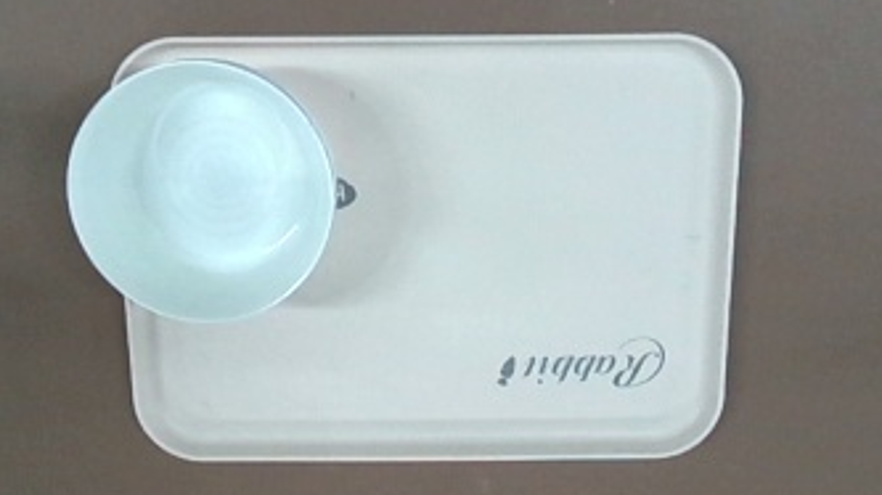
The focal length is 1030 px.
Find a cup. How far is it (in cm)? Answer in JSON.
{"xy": [199, 189], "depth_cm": 49.7}
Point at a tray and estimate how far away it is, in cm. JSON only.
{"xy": [552, 210], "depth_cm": 51.6}
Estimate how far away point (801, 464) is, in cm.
55.0
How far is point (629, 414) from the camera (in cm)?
54.1
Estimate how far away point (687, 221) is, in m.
0.52
